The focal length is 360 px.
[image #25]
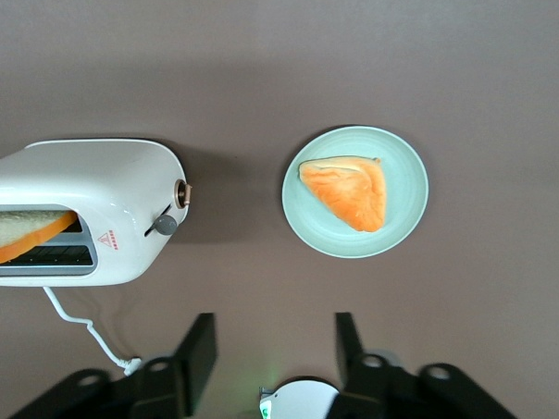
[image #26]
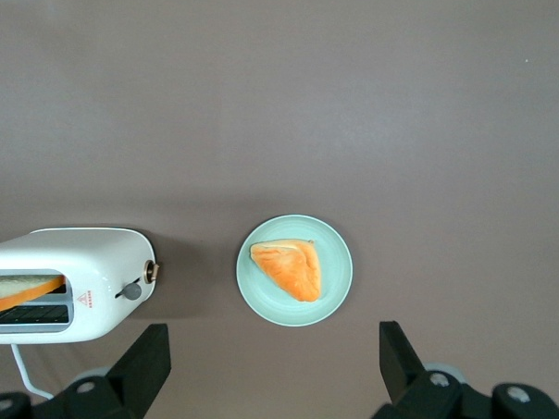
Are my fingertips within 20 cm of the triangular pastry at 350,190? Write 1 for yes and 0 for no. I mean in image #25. 0
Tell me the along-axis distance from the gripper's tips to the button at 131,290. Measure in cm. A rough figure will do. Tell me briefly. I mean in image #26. Looking down the gripper's axis, the fingertips are behind the button at 131,290 by 33 cm.
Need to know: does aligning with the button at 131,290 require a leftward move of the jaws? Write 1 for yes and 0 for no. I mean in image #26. 1
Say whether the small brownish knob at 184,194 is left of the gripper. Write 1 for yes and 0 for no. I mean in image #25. 1
